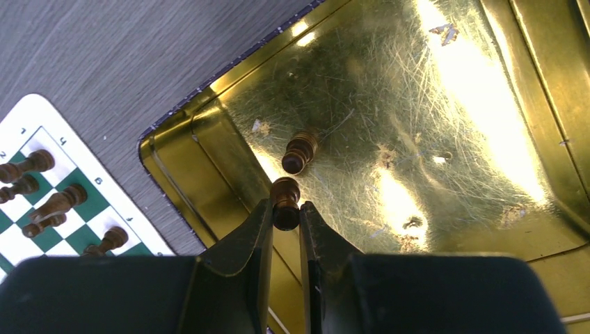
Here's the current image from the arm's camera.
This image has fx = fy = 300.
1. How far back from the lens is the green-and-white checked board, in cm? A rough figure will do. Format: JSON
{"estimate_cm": 22}
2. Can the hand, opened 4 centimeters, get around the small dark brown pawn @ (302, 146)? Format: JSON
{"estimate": true}
